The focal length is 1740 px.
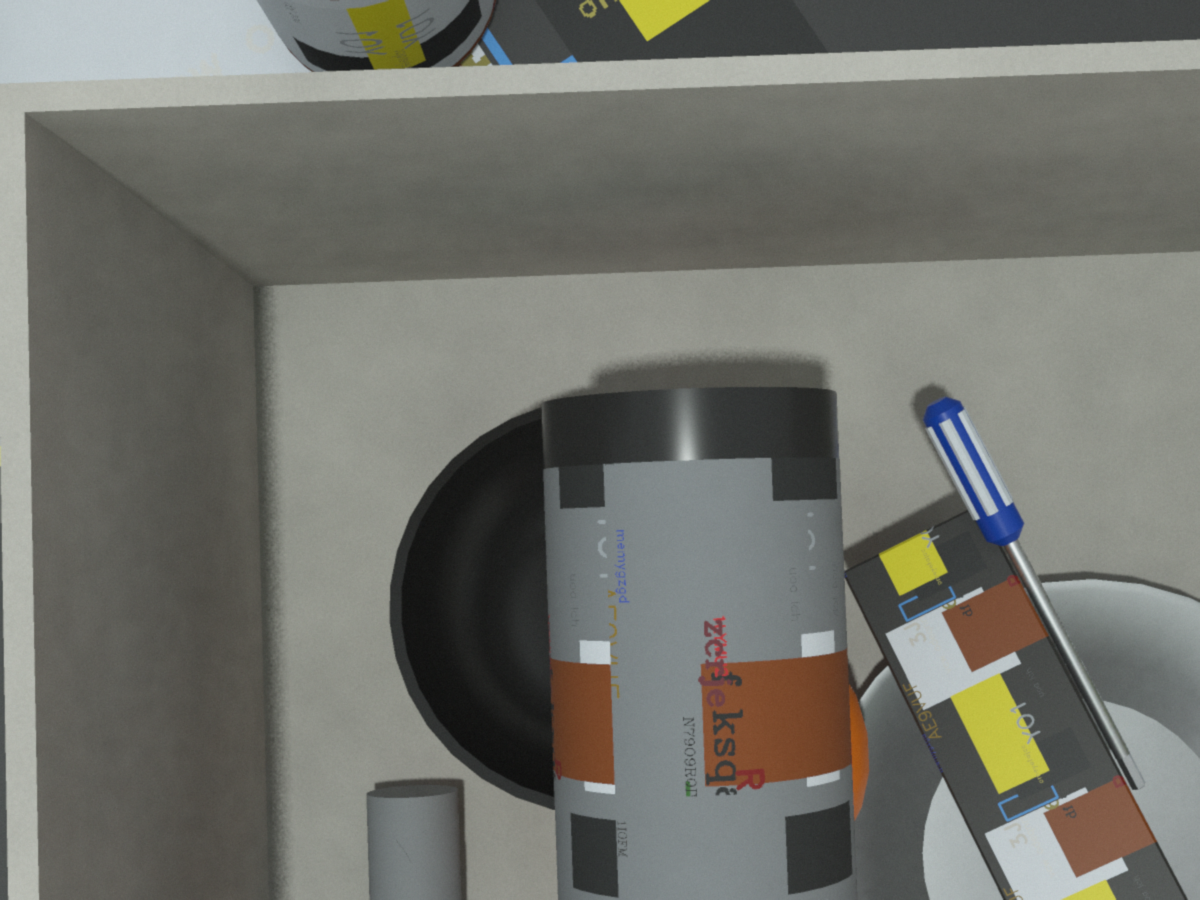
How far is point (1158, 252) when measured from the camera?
21.41 inches

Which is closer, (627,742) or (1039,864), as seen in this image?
(627,742)

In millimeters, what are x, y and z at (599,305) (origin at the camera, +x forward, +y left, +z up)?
(544, 0, 45)

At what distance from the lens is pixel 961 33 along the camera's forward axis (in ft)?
1.811

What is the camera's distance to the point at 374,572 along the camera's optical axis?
539mm

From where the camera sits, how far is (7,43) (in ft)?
1.810

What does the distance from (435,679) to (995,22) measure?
279 millimetres

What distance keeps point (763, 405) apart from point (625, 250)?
5.89 inches

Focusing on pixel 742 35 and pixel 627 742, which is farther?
pixel 742 35

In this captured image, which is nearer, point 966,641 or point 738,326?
point 966,641

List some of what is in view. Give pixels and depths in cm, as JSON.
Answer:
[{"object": "screwdriver", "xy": [1005, 531], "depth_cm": 46.8}]

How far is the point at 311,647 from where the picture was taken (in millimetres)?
538

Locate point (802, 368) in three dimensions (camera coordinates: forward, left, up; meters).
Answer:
(0.543, -0.063, 0.025)

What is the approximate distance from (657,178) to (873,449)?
0.540 ft

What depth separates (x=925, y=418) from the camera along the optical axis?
1.541 feet

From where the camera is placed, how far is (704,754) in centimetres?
35.9

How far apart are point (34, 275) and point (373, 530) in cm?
22.1

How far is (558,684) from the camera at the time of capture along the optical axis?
1.252ft
